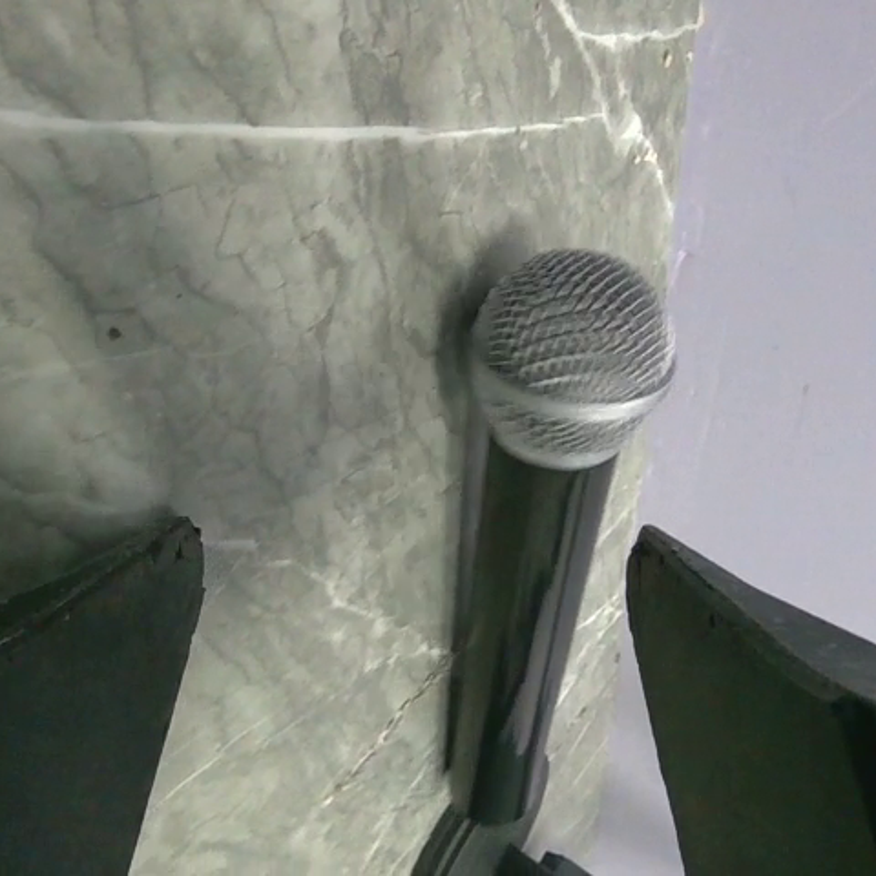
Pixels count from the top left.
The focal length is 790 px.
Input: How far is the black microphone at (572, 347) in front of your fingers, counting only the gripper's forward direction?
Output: 0.05 m
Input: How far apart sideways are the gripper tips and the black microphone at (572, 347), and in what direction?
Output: 0.04 m to the right
